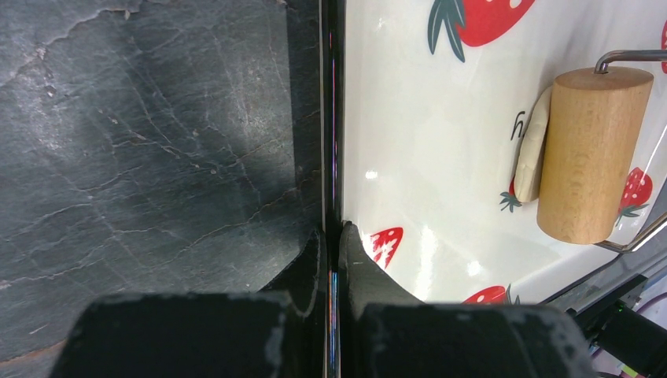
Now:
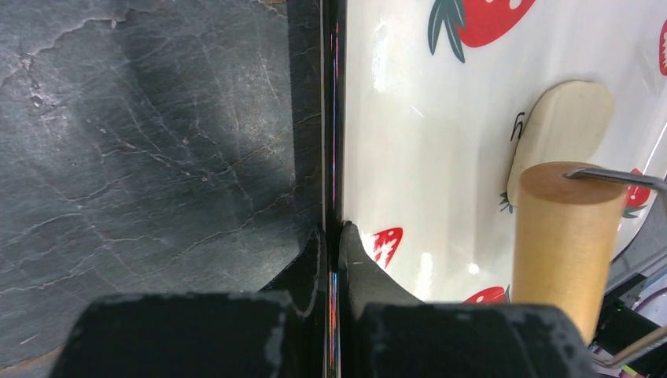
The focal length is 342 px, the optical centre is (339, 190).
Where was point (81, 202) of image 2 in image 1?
[92, 193]
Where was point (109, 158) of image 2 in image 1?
[120, 149]
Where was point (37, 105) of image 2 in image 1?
[51, 94]
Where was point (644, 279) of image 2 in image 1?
[645, 279]
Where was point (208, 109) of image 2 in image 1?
[218, 101]
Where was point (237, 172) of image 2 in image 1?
[246, 165]
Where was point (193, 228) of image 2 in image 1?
[201, 221]
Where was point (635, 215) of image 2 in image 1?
[637, 214]
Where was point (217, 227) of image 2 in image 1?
[225, 220]
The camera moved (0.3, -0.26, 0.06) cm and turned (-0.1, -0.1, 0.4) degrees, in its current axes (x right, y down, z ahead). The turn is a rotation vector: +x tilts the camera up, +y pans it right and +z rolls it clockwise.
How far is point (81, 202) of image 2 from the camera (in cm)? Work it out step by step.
Match in image 1: (92, 193)
Lens distortion: small
Without the rotation = (92, 193) rotated by (0.1, 0.1, -0.4) degrees = (93, 194)
Disparity in x = 93 - 81 = 12 px
Pixels from centre = 93 - 339 = -246 px
Depth = (focal length × move right - pixels from centre × move ahead) / disparity = (342 × 0.3 - (-246) × 0.06) / 12 = (102.6 - (-14.76)) / 12 = 117.36 / 12 = 9.8 cm
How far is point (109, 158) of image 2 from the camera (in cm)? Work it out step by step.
Match in image 1: (120, 149)
Lens distortion: small
Without the rotation = (120, 149) rotated by (0.1, 0.1, -0.4) degrees = (121, 150)
Disparity in x = 121 - 109 = 12 px
Pixels from centre = 121 - 339 = -218 px
Depth = (focal length × move right - pixels from centre × move ahead) / disparity = (342 × 0.3 - (-218) × 0.06) / 12 = (102.6 - (-13.08)) / 12 = 115.68 / 12 = 9.6 cm
